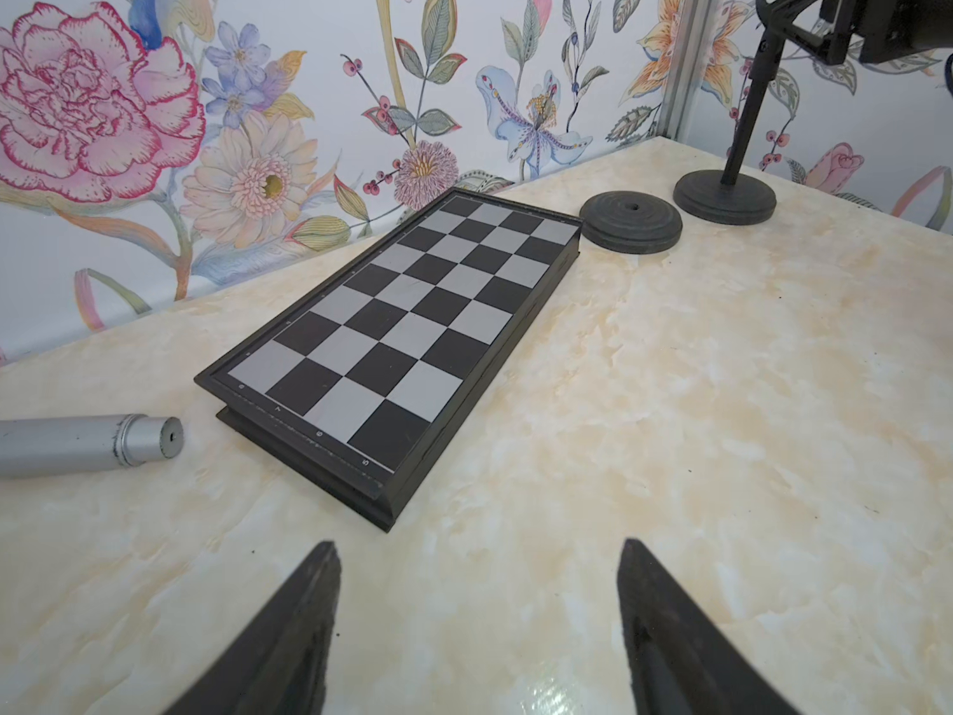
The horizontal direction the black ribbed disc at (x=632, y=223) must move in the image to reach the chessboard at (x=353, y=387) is left.
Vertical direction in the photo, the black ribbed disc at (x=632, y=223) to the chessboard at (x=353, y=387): down.
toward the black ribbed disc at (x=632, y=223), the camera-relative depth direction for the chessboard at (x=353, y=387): farther
